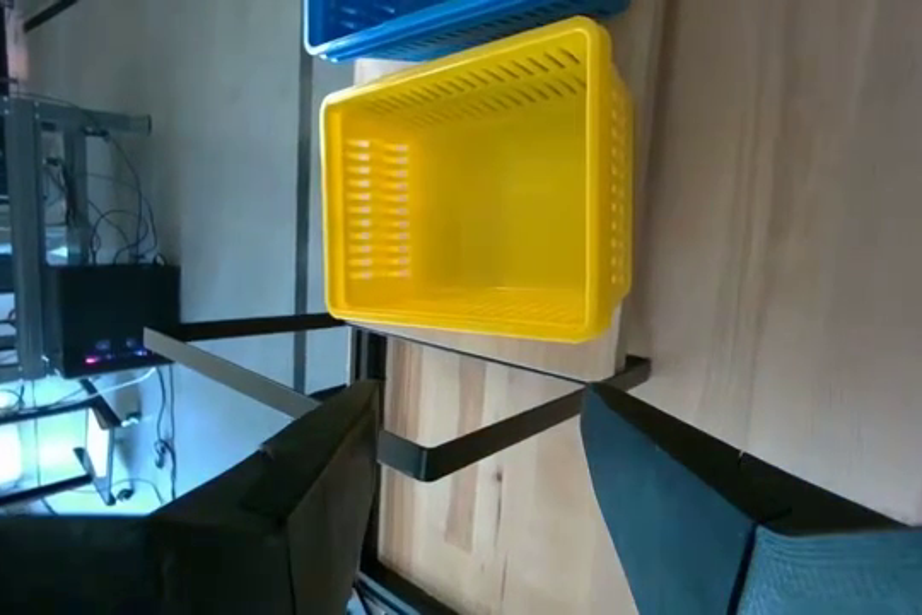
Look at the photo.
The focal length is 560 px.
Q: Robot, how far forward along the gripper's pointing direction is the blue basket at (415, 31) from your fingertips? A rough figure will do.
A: 8 inches
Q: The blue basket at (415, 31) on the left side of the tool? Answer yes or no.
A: yes
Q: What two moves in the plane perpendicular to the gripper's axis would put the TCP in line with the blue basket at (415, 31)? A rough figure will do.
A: left 1 inch; up 4 inches
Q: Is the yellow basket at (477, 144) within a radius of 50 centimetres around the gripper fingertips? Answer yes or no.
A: yes
